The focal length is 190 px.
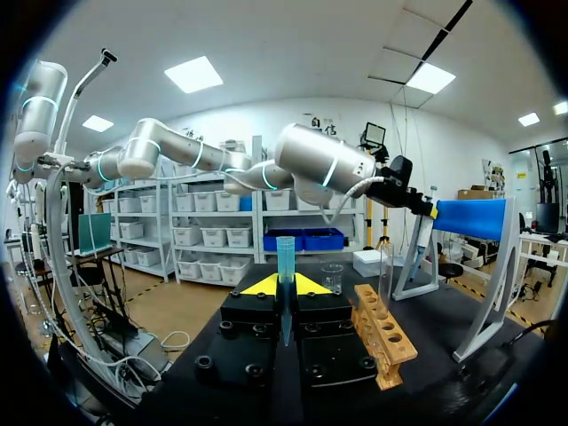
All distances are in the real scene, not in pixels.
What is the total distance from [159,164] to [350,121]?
9.030 feet

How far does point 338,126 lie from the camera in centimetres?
242.6

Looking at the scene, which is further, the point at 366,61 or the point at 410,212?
the point at 410,212

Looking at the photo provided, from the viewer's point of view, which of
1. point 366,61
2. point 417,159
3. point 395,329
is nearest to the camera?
point 395,329

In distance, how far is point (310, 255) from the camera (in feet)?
7.263

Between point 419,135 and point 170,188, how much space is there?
3.783m

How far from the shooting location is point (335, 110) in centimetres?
242.6

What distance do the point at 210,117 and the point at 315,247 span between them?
2482 millimetres

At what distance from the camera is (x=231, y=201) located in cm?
197.8

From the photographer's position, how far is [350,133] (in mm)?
2416

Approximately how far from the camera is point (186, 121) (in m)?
2.599

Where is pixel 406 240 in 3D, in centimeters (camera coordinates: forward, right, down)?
(233.9, 174.6, 48.8)

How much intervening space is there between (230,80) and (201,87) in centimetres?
39.3

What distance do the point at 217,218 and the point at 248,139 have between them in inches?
47.48

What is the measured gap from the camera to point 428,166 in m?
2.334

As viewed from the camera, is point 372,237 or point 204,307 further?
point 372,237

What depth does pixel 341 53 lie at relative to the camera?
4.806 feet

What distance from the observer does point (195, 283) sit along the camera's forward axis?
7.061ft

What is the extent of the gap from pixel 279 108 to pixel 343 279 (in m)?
2.558

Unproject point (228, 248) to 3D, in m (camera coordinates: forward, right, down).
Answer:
(2.065, -0.686, 0.465)

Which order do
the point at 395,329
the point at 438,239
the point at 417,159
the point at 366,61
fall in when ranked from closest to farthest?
the point at 395,329 → the point at 366,61 → the point at 438,239 → the point at 417,159

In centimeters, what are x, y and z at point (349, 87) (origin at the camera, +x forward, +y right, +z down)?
(212.0, 85.8, -168.0)

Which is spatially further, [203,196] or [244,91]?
[244,91]
